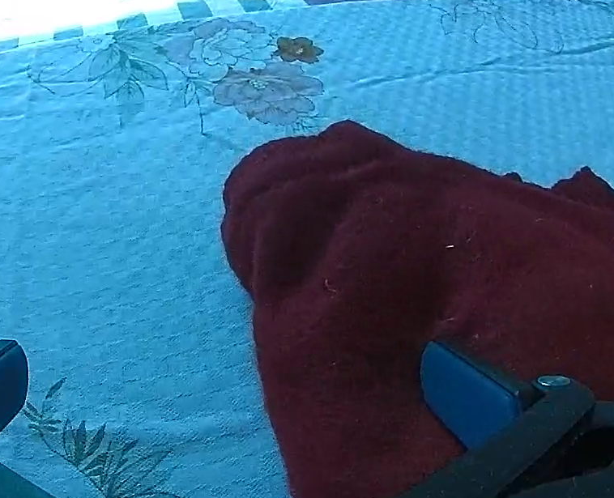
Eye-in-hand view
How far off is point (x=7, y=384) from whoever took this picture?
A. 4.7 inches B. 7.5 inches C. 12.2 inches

A

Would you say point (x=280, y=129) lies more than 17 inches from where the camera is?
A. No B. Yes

A

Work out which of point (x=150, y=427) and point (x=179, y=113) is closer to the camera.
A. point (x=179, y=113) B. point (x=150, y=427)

B

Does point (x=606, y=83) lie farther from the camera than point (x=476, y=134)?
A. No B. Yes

B

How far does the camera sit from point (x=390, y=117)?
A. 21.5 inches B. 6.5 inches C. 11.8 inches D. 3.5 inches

C

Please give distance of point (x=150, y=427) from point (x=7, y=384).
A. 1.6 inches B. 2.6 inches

B

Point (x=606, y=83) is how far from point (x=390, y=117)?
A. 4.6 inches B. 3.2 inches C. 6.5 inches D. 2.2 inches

C

